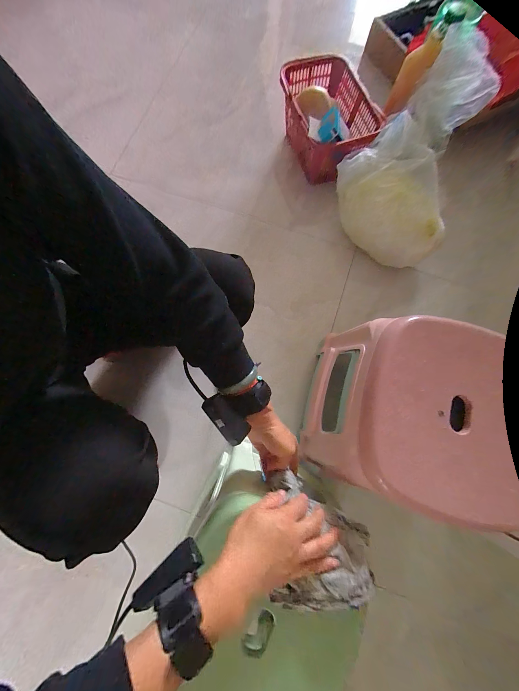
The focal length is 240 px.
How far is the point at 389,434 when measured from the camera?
0.318 metres

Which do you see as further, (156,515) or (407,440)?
(156,515)

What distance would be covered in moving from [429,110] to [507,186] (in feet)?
1.390

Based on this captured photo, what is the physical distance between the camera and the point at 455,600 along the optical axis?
0.547 meters

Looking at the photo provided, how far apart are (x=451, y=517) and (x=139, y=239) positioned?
1.541 ft

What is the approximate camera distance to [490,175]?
0.835 metres

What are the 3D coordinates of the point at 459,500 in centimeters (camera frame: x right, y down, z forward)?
(24.6, 19.1, 30.1)

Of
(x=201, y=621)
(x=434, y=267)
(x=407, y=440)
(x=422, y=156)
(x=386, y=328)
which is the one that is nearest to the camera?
(x=201, y=621)

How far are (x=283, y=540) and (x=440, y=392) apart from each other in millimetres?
281

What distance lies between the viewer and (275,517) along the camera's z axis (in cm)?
29.9

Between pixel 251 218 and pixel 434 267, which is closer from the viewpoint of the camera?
pixel 434 267

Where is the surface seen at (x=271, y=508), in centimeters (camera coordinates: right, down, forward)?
(1.5, 20.7, 31.0)

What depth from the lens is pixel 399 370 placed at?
337 mm

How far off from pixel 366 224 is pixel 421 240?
14.3 cm

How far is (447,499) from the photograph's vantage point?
300 mm

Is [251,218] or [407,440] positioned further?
[251,218]

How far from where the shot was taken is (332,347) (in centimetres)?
54.7

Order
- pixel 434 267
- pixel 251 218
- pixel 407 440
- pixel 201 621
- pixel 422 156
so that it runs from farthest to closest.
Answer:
pixel 251 218
pixel 434 267
pixel 422 156
pixel 407 440
pixel 201 621

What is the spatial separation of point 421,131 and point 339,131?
0.213m

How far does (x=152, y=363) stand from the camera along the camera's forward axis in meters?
0.586

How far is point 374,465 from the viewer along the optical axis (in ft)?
1.062

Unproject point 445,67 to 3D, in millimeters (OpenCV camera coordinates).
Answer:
(395, -589, 519)

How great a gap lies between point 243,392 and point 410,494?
24.3 cm
